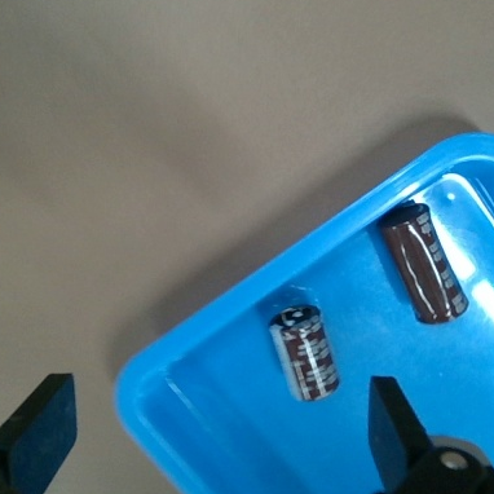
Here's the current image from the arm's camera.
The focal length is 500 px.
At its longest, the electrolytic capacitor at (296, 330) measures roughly 5.1 centimeters.
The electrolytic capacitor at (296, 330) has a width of 2.7 centimeters.
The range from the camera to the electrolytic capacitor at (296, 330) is 26.6 centimeters.
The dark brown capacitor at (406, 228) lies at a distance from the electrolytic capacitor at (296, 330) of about 7.8 centimeters.
